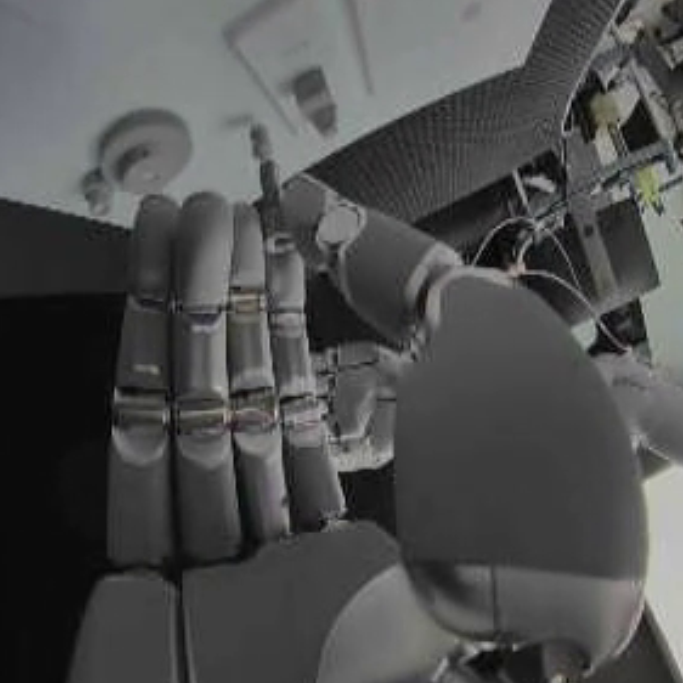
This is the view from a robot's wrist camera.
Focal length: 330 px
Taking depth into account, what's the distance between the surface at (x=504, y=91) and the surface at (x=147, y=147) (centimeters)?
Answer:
35.6cm
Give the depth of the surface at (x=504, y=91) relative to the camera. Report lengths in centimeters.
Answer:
30.0cm
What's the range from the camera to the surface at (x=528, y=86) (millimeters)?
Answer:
302mm
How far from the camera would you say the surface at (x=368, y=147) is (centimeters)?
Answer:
32.9cm
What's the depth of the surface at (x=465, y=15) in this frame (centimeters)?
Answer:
17.4cm
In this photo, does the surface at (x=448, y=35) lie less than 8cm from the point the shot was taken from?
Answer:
No
